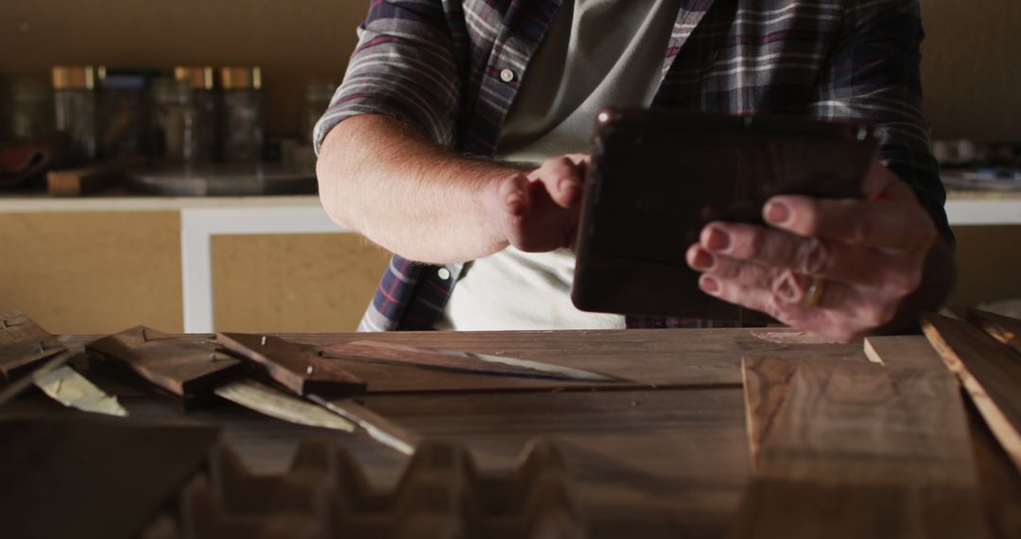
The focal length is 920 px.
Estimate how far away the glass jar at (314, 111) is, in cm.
220.7
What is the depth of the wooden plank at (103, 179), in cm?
183.6
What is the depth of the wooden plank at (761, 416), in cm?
60.1
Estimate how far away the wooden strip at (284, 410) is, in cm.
59.7
